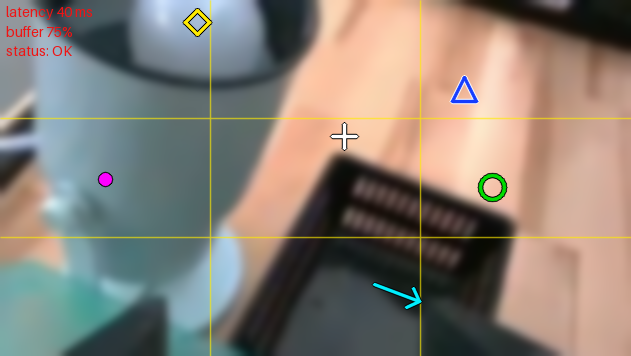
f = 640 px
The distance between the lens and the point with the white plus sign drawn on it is 49 cm.
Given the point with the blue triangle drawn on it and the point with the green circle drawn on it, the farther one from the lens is the point with the blue triangle drawn on it.
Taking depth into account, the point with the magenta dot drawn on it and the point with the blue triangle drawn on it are 38 cm apart.
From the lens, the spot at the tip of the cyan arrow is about 39 cm away.
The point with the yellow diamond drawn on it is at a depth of 25 cm.
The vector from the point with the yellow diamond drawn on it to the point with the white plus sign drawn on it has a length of 25 cm.
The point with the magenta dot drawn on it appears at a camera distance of 24 cm.
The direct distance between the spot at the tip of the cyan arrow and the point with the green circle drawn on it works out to 13 cm.
